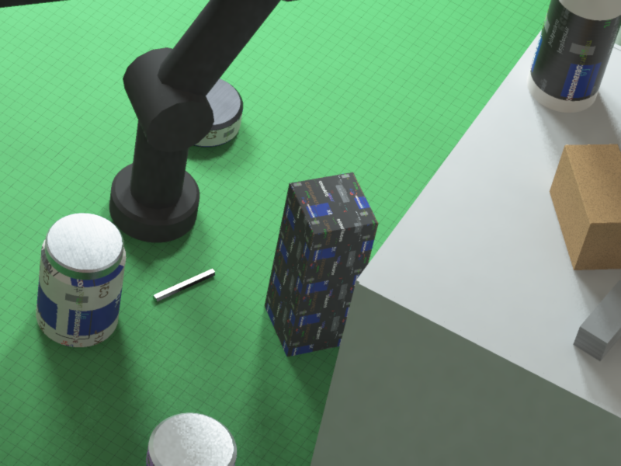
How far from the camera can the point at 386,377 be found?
1885 millimetres

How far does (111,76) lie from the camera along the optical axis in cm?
246.3

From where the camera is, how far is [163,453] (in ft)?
6.855

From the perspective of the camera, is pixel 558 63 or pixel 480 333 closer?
pixel 480 333

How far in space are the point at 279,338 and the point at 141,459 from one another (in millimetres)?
210

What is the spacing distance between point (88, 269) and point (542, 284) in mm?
485

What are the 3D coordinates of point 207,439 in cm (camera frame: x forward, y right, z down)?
(210.8, -9.9, 19.8)

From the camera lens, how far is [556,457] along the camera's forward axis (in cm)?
184.2

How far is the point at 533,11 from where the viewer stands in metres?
2.640

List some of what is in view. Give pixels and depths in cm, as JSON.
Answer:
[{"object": "box", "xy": [318, 261], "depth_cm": 212.8}]

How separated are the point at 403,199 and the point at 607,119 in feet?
1.447

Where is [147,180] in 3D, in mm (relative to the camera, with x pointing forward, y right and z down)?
(2266, -169, -54)

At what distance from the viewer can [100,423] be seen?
2145mm

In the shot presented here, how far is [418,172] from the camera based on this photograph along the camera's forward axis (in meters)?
2.433

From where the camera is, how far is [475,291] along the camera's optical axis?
6.035 ft

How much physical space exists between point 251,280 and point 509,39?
51.0cm

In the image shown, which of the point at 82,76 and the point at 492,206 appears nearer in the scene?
the point at 492,206

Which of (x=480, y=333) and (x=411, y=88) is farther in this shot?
(x=411, y=88)
